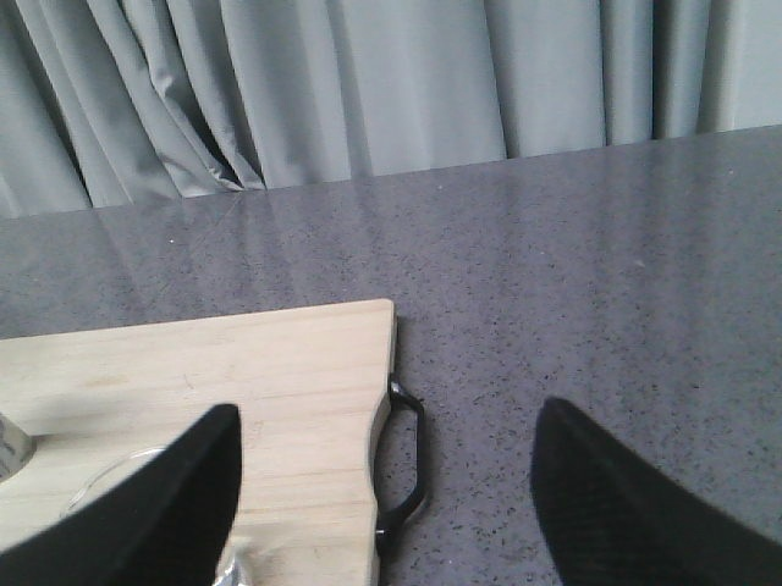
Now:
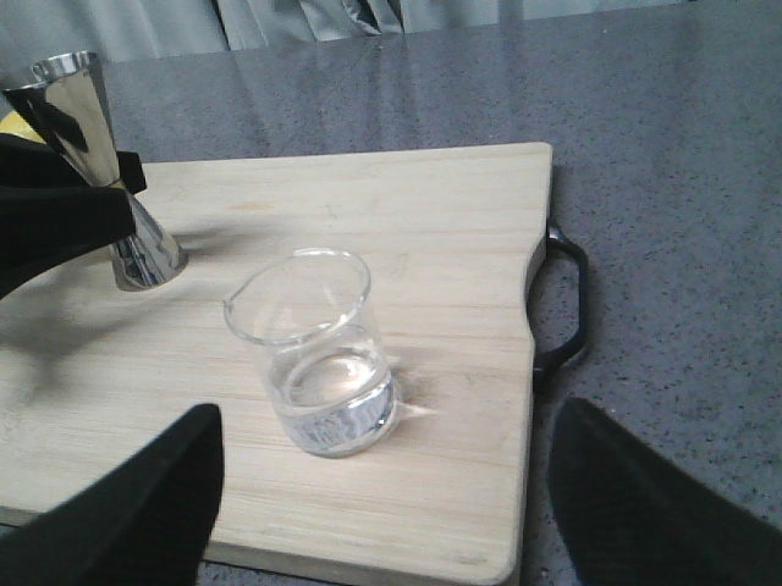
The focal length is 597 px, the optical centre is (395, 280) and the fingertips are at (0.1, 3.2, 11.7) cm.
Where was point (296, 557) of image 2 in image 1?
out of view
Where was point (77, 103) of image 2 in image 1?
out of view
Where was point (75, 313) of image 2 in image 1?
out of view
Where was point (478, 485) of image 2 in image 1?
out of view
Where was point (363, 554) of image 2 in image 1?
out of view
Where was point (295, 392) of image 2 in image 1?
out of view
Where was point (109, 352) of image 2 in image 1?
out of view
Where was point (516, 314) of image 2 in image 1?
[360, 476]
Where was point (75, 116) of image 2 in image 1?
out of view
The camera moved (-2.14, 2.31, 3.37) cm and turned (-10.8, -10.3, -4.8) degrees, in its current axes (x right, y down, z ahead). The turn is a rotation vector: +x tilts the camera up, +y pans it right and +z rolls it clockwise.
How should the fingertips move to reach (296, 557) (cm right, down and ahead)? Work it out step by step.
Same point in image 1: out of view, so can't triangulate
Depth ≈ 18.9 cm
Right of the camera = (x - centre x) · depth / focal length = (296 - 395) · 18.9 / 597 = -3.1 cm
Down from the camera = (y - centre y) · depth / focal length = (557 - 280) · 18.9 / 597 = 8.8 cm
From the fingertips = (right, down, depth) - fingertips = (-3.1, 8.8, 18.9) - (0.1, 3.2, 11.7) = (-3.2, 5.6, 7.2) cm
Between the fingers? no
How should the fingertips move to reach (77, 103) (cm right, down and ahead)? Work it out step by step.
Same point in image 1: out of view, so can't triangulate
Depth ≈ 26.6 cm
Right of the camera ≈ -14.0 cm
Down from the camera ≈ -7.8 cm
From the fingertips = (right, down, depth) - fingertips = (-14.0, -7.8, 26.6) - (0.1, 3.2, 11.7) = (-14.1, -11.0, 14.9) cm
Between the fingers? no
